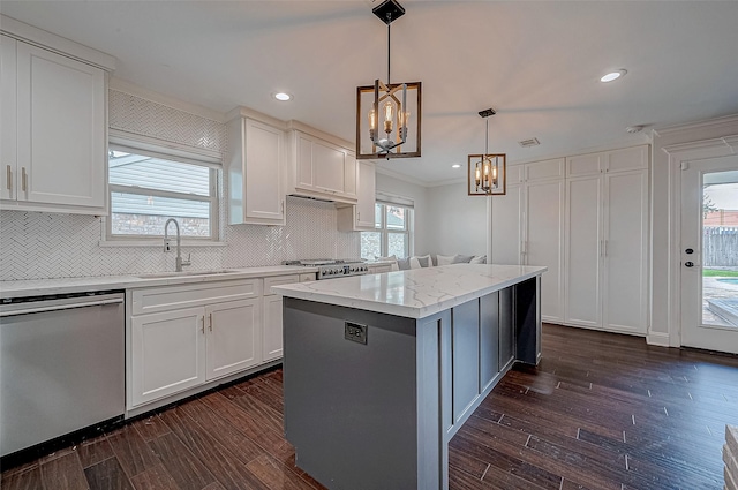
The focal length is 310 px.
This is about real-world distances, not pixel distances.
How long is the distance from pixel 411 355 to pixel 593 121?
11.6 feet

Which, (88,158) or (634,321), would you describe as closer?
(88,158)

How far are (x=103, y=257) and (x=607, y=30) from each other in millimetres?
3835

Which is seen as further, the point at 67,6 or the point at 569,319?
the point at 569,319

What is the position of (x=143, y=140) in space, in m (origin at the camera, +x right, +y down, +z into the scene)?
(-1.91, -0.89, 2.65)

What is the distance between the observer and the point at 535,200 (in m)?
4.65

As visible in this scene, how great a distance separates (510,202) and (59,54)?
16.8 feet

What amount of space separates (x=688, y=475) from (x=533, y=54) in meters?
2.60

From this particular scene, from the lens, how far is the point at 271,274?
2.92 metres

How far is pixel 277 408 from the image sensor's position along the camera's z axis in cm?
228

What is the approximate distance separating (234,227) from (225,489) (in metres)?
2.32

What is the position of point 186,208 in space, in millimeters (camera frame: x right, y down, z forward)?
(-1759, -355, 3002)

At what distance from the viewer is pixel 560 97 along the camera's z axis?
9.19 ft

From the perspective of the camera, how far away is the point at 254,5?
1730mm

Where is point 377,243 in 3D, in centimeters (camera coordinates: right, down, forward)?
(15, -2, 549)

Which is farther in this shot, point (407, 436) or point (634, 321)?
point (634, 321)

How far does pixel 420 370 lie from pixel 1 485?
7.08 ft

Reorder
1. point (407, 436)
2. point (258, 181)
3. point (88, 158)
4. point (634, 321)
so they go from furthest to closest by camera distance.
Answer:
1. point (634, 321)
2. point (258, 181)
3. point (88, 158)
4. point (407, 436)

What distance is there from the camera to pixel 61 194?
2.03 m

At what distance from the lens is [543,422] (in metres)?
2.08

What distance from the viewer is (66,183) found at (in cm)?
205

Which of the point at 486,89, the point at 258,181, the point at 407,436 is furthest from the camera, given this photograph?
the point at 258,181

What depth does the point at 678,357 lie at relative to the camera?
3.21m
